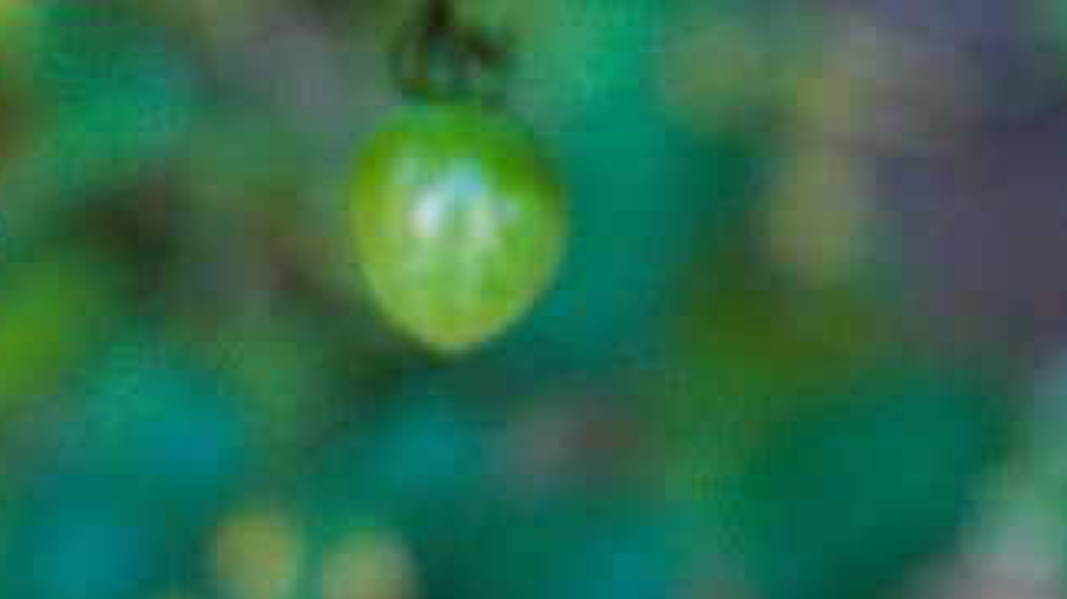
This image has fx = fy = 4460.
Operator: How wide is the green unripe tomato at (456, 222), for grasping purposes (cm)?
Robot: 1.9
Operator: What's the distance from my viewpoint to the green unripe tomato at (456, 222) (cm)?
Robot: 38.3
